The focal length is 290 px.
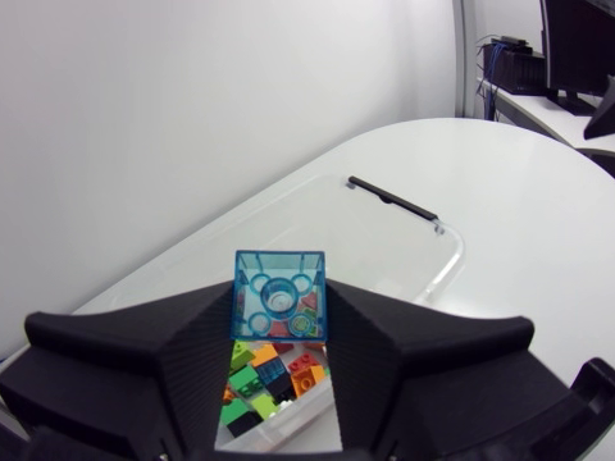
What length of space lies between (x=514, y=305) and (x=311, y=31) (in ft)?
2.231

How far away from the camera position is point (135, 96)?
38.6 centimetres

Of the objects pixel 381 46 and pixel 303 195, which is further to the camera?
pixel 381 46

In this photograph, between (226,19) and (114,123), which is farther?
(226,19)

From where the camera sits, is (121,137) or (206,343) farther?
(121,137)

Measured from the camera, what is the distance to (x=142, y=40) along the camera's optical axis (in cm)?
34.5

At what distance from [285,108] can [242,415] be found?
59.4cm

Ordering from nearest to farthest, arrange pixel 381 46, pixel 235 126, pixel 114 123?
pixel 114 123 → pixel 235 126 → pixel 381 46

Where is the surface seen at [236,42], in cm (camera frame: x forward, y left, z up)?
(46.2, 13.0, 36.0)

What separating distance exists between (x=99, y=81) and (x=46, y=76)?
3.78 inches

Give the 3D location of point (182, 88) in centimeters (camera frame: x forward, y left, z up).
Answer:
(43.8, 21.9, 25.1)

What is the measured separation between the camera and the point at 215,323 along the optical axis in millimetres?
76

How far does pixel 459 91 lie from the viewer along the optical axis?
0.783 m

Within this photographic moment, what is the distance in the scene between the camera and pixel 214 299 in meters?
0.079

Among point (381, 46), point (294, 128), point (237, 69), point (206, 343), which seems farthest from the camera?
point (381, 46)

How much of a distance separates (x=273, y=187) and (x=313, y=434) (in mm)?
516

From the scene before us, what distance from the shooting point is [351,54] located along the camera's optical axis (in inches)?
26.69

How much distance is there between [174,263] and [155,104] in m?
0.329

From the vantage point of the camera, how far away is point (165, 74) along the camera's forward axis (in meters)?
0.405

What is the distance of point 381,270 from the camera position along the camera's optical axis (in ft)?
1.073

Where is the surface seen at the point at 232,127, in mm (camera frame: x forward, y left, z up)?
(547, 150, 208)

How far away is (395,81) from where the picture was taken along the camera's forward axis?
33.60 inches

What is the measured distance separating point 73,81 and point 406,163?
2.287ft
